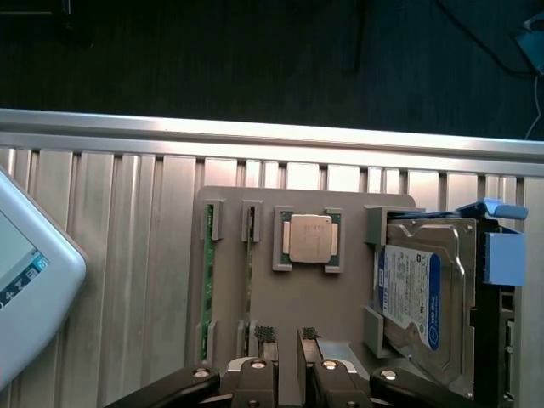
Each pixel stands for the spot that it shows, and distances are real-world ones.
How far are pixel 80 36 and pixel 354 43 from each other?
99.5 cm

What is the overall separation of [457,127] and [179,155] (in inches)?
47.71

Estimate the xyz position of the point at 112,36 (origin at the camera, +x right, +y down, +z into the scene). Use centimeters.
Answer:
(-57.3, -62.1, 119.6)

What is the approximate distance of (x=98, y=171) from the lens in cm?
32.0

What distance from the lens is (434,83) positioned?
123.3 centimetres

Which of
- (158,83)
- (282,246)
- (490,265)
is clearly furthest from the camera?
(158,83)

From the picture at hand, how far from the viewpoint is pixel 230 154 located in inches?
12.82

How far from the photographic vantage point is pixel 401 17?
124.6cm

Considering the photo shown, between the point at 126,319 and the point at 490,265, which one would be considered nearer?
the point at 490,265

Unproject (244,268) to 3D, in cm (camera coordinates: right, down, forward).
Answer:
(-2.5, 5.6, 31.3)

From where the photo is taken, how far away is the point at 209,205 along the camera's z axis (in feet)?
0.959

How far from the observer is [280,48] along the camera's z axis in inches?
47.85

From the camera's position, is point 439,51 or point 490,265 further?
point 439,51

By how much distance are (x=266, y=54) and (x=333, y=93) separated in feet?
0.921

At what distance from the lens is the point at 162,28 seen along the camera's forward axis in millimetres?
1206

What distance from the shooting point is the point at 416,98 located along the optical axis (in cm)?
122.4

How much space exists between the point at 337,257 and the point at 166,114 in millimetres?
1048

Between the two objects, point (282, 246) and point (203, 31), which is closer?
point (282, 246)

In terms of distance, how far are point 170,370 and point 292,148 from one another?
24.2cm

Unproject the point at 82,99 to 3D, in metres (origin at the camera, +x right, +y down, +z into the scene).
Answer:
(-0.671, -0.383, 1.175)

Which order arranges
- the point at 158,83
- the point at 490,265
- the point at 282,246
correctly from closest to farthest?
the point at 490,265
the point at 282,246
the point at 158,83

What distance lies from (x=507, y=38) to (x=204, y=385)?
1.647 metres

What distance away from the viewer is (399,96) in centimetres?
122.1
